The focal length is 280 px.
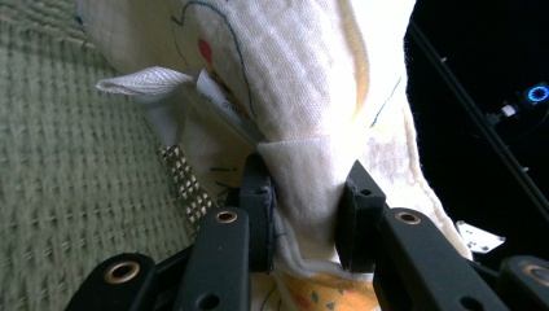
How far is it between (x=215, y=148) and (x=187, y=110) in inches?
0.85

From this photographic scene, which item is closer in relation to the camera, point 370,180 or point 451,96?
point 370,180

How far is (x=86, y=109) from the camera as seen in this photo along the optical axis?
26.8cm

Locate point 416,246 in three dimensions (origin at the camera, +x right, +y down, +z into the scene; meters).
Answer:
(0.032, 0.021, 0.063)

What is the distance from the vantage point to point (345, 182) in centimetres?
8.8

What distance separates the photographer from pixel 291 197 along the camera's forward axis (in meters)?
0.089

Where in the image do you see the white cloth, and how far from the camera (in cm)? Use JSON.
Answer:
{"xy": [311, 96], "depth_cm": 8.4}

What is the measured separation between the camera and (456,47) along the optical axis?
1183 mm

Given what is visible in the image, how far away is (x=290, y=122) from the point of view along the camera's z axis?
85mm

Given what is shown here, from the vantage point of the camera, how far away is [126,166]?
0.885 ft

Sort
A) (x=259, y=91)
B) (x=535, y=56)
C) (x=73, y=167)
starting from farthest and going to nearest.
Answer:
1. (x=535, y=56)
2. (x=73, y=167)
3. (x=259, y=91)

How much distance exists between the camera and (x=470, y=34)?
3.793 feet

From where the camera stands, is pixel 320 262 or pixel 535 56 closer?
pixel 320 262

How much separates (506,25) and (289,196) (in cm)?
145.4

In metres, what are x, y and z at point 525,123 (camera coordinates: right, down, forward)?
(0.984, -0.126, 1.097)

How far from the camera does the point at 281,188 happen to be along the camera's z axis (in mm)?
90

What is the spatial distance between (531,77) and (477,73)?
175mm

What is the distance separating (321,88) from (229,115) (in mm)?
32
